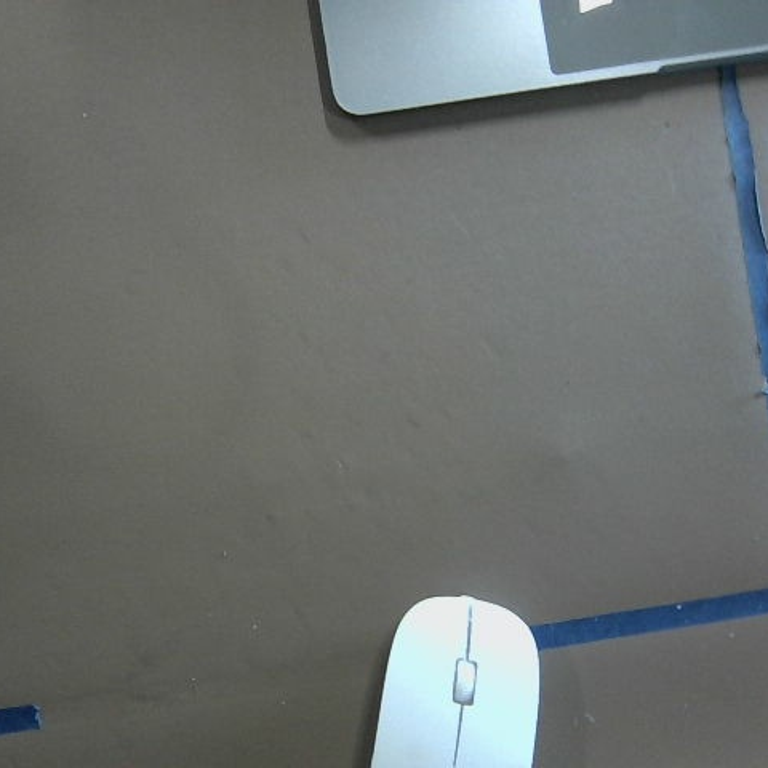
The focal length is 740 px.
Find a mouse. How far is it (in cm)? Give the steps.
Position in the image: (458, 708)
Edges: (384, 681), (538, 681)
Size in pixels = 538 - 384 = 154 px
Real size ≈ 5.5 cm
Depth = focal length × real size / size in pixels = 740 × 5.5 / 154 = 26.4 cm
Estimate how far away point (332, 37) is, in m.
0.292
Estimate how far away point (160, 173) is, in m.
0.295
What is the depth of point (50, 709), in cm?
29.0
